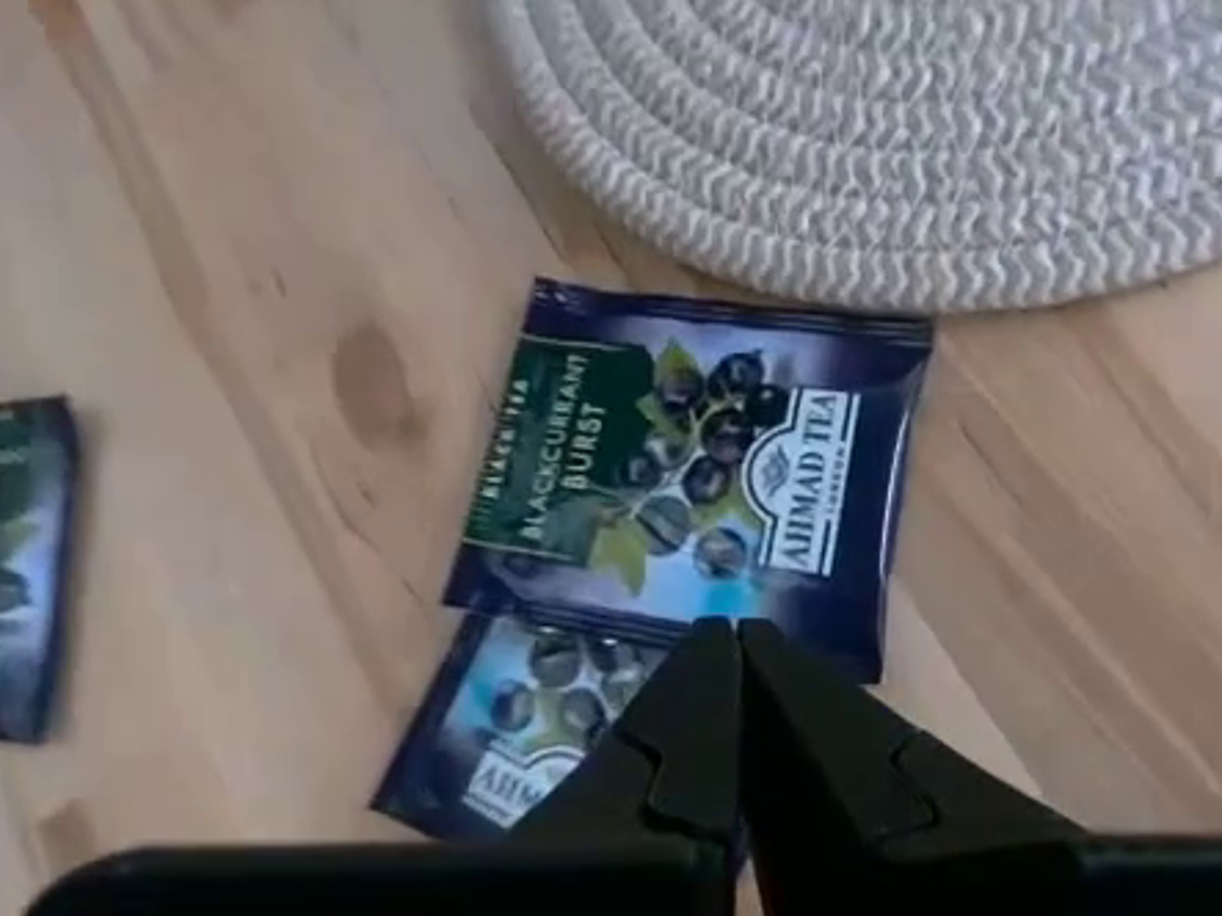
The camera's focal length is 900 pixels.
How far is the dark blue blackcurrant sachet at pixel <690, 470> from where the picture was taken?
15.6 centimeters
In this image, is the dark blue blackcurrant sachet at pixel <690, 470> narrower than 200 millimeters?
Yes
